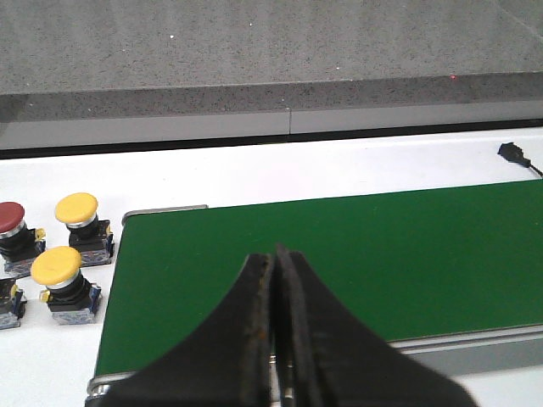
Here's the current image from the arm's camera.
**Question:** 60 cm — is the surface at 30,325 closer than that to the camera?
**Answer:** yes

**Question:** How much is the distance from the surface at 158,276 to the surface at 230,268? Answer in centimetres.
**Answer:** 5.9 cm

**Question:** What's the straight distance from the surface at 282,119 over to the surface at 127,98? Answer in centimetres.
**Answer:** 20.2 cm

